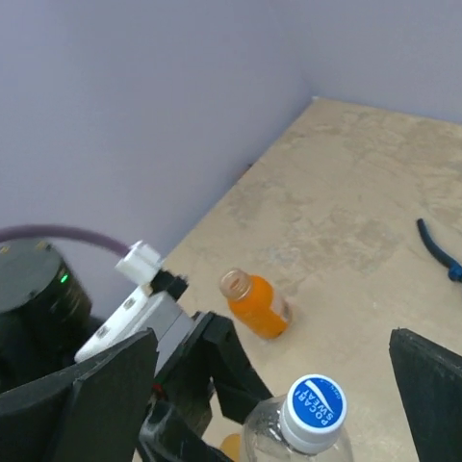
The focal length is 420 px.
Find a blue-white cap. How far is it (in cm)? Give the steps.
Pixel: (313, 413)
Edge pixels: (284, 406), (342, 422)
Size in the image = √((342 - 284)² + (422 - 406)²) = 60 px
True size ≈ 2.8 cm
Depth = focal length × true size / size in the image = 420 × 2.8 / 60 = 19.6 cm
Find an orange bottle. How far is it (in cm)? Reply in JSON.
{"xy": [259, 307], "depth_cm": 53.9}
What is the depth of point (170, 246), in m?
0.85
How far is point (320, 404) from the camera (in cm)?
19.8
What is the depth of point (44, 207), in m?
0.69
